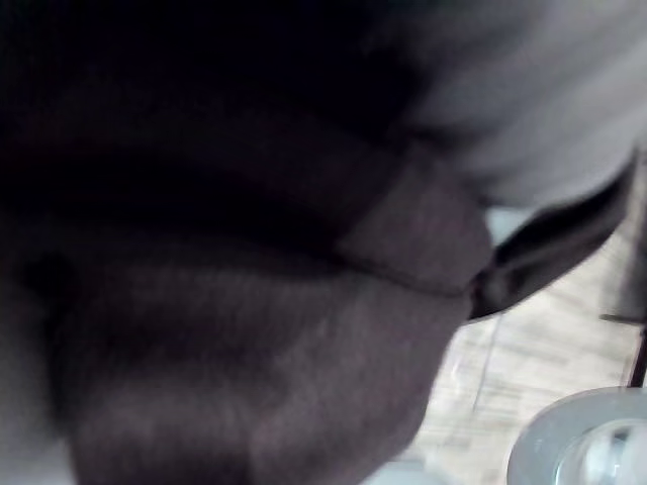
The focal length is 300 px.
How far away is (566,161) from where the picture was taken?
0.064m

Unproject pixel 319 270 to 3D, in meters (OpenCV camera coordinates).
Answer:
(-0.002, 0.003, 0.056)

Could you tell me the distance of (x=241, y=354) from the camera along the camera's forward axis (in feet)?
0.157

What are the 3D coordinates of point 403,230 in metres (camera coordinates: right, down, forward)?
(0.015, -0.005, 0.063)

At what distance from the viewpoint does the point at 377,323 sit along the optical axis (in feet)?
0.198

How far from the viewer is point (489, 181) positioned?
0.068 meters

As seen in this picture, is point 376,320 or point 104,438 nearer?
point 104,438

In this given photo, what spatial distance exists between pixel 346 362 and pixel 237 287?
0.075ft

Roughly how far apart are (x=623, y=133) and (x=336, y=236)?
6.2cm

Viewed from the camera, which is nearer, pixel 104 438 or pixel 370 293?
pixel 104 438

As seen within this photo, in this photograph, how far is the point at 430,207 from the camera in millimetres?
64

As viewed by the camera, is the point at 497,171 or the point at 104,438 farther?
the point at 497,171

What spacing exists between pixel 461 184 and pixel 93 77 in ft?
0.222

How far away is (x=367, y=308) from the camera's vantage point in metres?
0.061

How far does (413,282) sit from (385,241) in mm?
14

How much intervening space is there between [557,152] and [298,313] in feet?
0.203

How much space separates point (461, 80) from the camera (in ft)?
0.177

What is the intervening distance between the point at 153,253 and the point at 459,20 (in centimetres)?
6.0

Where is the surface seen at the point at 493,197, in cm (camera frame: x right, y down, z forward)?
(3.8, -1.3, 7.1)

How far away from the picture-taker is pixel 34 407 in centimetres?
4.1

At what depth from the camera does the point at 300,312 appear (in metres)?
0.058
